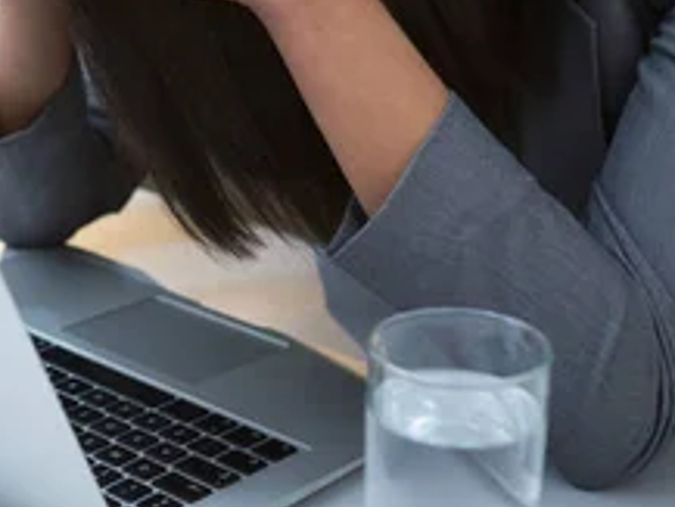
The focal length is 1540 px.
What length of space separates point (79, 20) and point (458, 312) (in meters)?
0.38

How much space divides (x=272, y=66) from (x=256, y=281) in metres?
0.18

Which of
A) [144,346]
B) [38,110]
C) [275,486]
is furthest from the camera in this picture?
[38,110]

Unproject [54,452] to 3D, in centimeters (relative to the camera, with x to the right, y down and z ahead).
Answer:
(-11, 8, 62)

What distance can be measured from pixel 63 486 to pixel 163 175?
309 millimetres

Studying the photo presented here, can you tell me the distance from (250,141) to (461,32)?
13 centimetres

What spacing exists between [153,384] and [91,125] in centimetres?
28

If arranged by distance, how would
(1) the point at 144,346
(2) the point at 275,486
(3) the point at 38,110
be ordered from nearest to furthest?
(2) the point at 275,486 → (1) the point at 144,346 → (3) the point at 38,110

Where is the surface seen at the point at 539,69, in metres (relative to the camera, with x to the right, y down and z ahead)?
(0.12, -0.11, 0.93)

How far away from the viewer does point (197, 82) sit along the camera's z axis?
33.7 inches

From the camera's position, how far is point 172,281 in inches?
39.1

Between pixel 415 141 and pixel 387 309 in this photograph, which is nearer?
pixel 415 141

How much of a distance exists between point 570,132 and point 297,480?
0.32 meters

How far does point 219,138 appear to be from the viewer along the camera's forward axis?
2.85ft

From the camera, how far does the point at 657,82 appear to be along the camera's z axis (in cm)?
82

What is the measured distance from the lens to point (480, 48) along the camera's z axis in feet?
2.88

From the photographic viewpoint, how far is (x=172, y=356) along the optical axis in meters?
0.86

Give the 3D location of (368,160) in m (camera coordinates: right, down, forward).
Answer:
(0.02, -0.05, 0.77)

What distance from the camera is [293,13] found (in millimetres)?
768

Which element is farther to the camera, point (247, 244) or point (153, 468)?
point (247, 244)

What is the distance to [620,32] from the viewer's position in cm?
90

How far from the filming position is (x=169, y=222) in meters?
1.11
